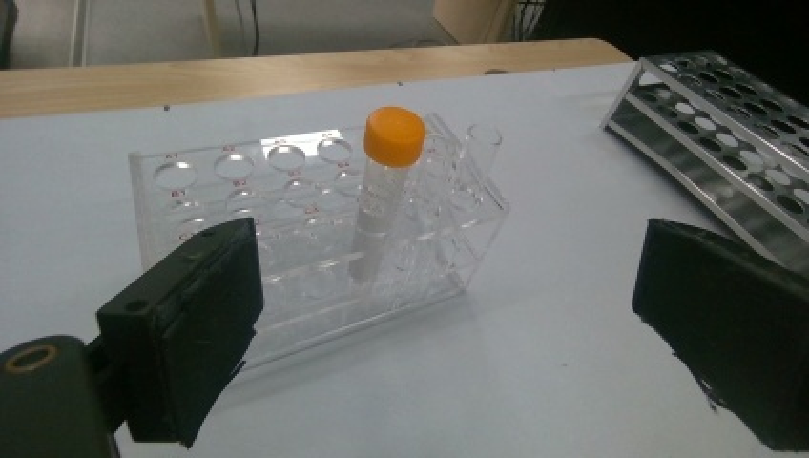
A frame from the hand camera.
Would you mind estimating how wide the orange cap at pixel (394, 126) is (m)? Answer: approx. 0.020 m
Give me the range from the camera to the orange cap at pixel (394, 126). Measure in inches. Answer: approx. 5.5 in
